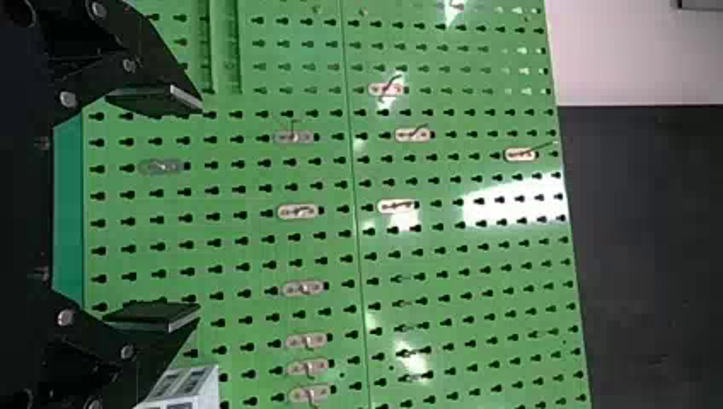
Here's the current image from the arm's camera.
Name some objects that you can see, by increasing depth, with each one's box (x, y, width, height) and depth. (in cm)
1. metal hook plate: [138, 158, 46, 18]; 67.4 cm
2. metal hook plate: [286, 358, 45, 19]; 69.4 cm
3. metal hook plate: [285, 332, 42, 17]; 70.2 cm
4. metal hook plate: [281, 281, 46, 16]; 70.5 cm
5. metal hook plate: [278, 204, 43, 16]; 71.5 cm
6. metal hook plate: [275, 131, 40, 12]; 72.9 cm
7. green perforated metal panel: [84, 0, 506, 409]; 74.6 cm
8. metal hook plate: [377, 199, 41, 16]; 75.4 cm
9. metal hook plate: [368, 84, 36, 13]; 77.5 cm
10. metal hook plate: [396, 128, 35, 15]; 77.7 cm
11. metal hook plate: [505, 148, 34, 14]; 81.2 cm

